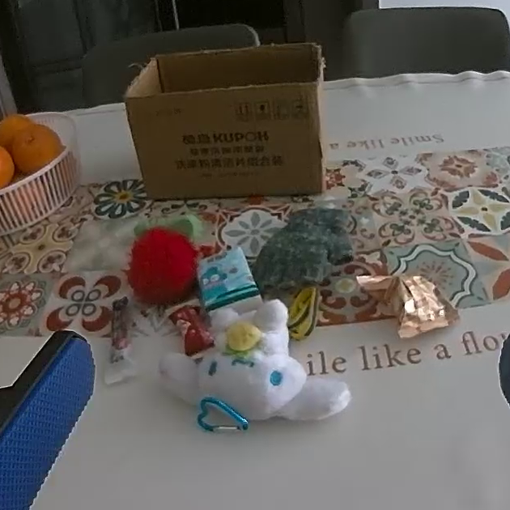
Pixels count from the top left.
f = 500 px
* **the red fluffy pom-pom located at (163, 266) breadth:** 6.9cm
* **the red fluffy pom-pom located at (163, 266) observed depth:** 46.3cm
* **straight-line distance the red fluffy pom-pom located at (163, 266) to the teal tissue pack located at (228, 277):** 6.4cm
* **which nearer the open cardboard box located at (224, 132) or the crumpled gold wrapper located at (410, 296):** The crumpled gold wrapper
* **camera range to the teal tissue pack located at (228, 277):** 46.9cm
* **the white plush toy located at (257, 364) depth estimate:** 35.4cm
